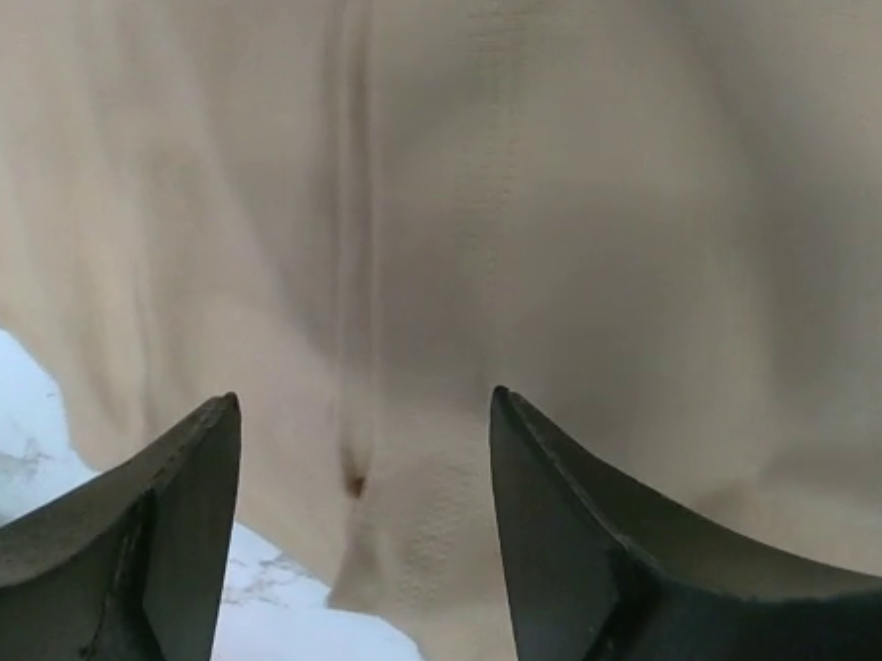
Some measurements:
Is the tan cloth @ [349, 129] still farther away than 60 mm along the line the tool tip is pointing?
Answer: no
